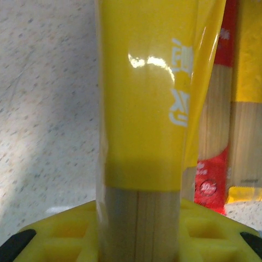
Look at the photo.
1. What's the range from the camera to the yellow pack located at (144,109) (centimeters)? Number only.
5.2
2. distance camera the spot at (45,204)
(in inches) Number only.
9.5
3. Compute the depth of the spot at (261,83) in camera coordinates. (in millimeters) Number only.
254
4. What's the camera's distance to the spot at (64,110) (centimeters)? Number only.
23.9
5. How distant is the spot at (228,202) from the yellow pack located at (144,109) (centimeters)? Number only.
25.7
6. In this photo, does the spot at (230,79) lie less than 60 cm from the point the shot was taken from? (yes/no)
Yes.
